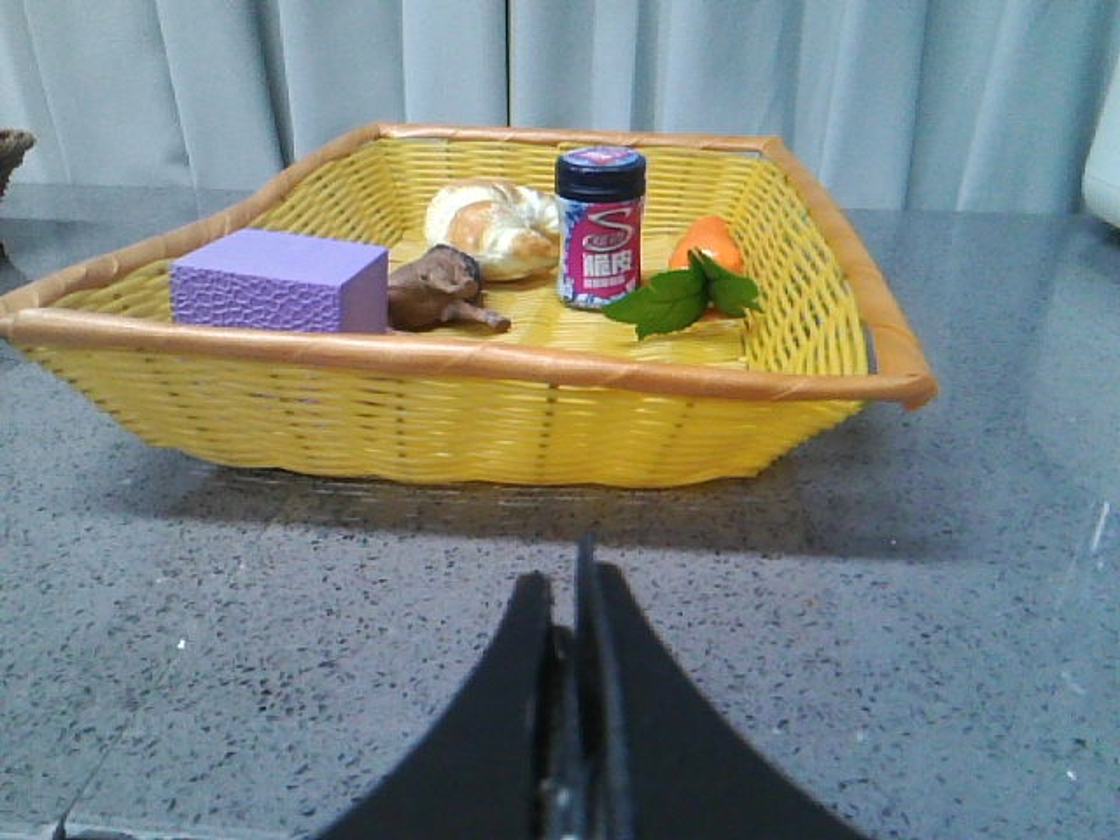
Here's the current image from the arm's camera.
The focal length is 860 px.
[request] To touch the dark-lidded jar, would the camera have to travel farther than the purple block at column 282, row 279 is from it?
[reply] yes
[request] If this photo were rotated 180 degrees, which side of the dark-lidded jar would the purple block at column 282, row 279 be on: right or left?
[reply] right
[request] Which thirds line could the purple block at column 282, row 279 reach without crossing the centre of the frame: left or right?
[reply] left
[request] If the dark-lidded jar and the purple block at column 282, row 279 were lined up directly in front of the lens without changing how far each is from it, which would be at least partly hidden, the dark-lidded jar or the purple block at column 282, row 279?
[reply] the dark-lidded jar
